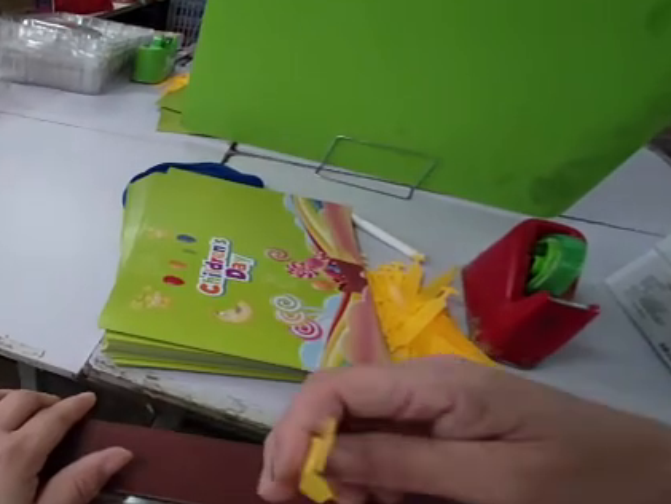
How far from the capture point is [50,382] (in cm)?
59.7

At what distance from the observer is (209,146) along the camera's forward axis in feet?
2.776

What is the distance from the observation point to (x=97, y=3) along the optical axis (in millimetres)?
1545

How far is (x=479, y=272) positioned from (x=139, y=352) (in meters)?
0.422

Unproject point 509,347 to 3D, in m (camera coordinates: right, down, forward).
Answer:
(0.148, 0.119, 0.600)

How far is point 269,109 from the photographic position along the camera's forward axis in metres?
0.817

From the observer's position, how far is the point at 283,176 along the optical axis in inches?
31.64

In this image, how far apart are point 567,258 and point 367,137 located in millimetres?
362

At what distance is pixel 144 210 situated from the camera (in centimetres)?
61.4

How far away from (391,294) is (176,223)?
26.2cm

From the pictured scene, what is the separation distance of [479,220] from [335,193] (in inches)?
7.56

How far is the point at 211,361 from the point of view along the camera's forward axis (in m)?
0.456

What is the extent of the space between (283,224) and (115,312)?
295mm

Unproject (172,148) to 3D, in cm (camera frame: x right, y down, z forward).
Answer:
(-25.4, -23.4, 81.3)

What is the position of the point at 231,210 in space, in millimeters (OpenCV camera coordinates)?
(-128, -73, 672)

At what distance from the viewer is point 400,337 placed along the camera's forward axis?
578 millimetres

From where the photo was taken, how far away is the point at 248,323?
50.8 cm
